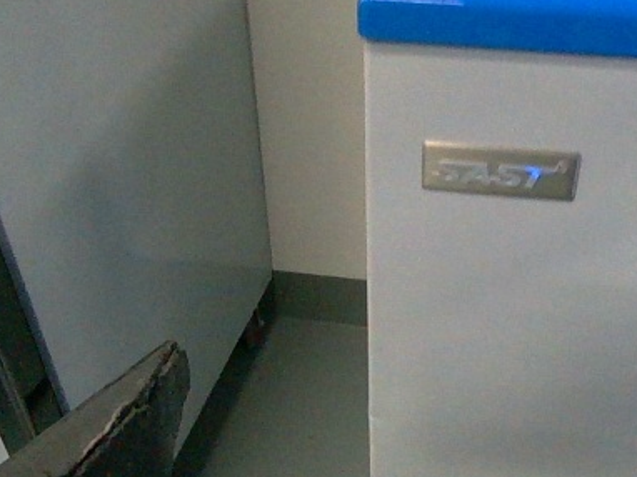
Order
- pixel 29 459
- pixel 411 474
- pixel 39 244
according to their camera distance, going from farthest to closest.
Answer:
pixel 39 244, pixel 411 474, pixel 29 459

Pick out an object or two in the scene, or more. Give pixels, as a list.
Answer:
- grey cooler (77, 72)

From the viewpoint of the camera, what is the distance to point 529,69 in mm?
276

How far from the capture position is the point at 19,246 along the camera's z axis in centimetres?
56.6

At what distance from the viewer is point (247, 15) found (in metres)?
0.954

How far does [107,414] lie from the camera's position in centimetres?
8.3

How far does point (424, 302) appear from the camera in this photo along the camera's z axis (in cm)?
36.0

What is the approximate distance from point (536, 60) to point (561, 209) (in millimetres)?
75

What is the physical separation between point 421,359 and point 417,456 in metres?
0.085

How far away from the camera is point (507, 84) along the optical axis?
28.2 centimetres

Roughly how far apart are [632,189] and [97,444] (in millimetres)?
278

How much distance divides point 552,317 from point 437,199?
9.3 centimetres

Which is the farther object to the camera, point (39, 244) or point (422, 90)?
point (39, 244)

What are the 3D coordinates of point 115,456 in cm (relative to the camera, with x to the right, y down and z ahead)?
(-2.4, 2.6, 8.1)

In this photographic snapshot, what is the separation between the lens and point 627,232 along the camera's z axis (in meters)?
0.306

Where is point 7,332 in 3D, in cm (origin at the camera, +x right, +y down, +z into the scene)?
(-25.0, 7.6, 56.9)

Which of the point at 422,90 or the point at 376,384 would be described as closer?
the point at 422,90

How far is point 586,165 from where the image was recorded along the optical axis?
11.52 inches
